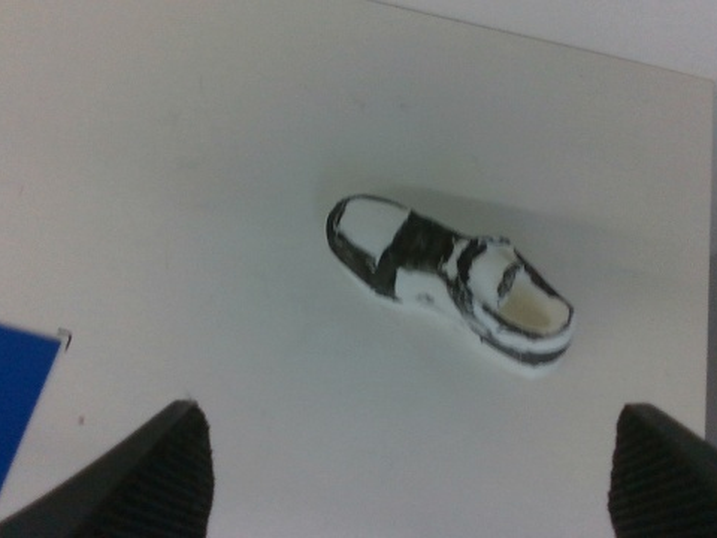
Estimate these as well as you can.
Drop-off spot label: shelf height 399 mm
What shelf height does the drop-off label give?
399 mm
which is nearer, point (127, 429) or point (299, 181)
point (127, 429)
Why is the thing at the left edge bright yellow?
It isn't yellow; the thing at the left edge is blue.
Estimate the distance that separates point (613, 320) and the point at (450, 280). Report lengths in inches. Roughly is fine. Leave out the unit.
5
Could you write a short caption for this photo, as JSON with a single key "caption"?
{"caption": "A little black-and-white shoe on a pale surface"}
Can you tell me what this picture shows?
A small black-and-white shoe-shaped object lies on a plain pale surface, with dark gripper fingers at the bottom corners and a bit of something blue at the left edge.
